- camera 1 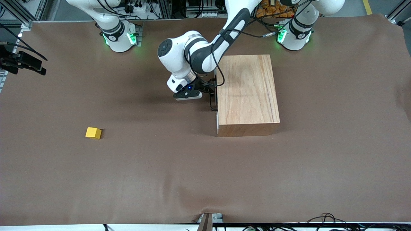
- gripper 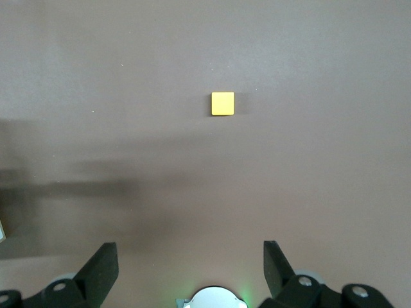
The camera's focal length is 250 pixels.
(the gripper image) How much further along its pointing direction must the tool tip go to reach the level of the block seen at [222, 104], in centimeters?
41.0

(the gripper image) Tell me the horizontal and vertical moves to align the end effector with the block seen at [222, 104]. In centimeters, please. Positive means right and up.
4.9, 12.7

